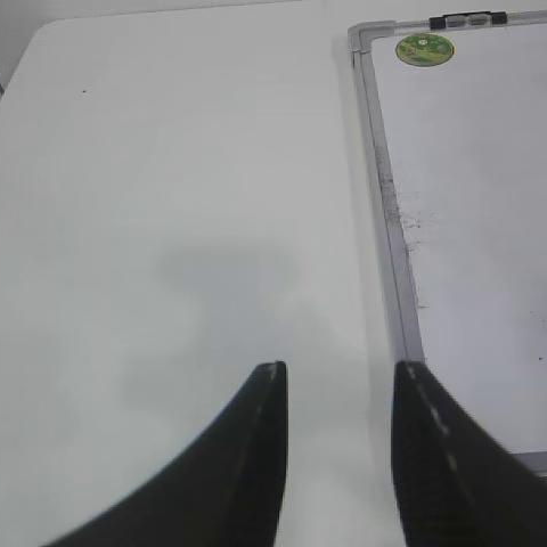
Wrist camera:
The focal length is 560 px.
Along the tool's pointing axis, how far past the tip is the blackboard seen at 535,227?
27.2 cm.

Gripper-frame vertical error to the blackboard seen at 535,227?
Down: 4.6 cm.

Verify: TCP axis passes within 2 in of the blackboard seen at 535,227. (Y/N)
N.

